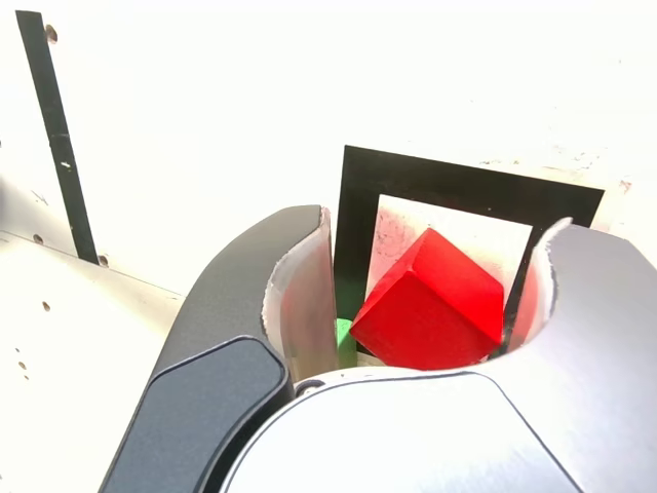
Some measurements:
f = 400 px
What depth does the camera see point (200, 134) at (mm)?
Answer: 196 mm.
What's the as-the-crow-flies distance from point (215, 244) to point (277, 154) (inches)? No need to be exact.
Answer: 3 in.
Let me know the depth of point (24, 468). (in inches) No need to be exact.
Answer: 20 in.
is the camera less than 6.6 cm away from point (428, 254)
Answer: No.
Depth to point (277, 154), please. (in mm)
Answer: 184 mm.
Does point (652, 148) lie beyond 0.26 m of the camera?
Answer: No.
